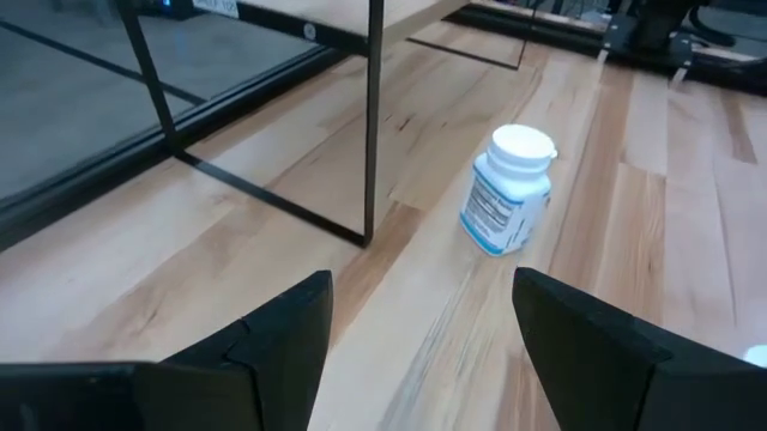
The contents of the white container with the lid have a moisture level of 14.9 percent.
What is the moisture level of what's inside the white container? The moisture level of its contents is 14.9 percent.
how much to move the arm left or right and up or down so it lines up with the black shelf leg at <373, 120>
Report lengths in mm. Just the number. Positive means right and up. [-18, 34]
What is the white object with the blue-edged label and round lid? A plastic bottle
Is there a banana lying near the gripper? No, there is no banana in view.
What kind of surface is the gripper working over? A light wooden tabletop
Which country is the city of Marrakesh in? Marrakesh is in Morocco.
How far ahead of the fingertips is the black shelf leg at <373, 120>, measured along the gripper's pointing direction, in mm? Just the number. 127
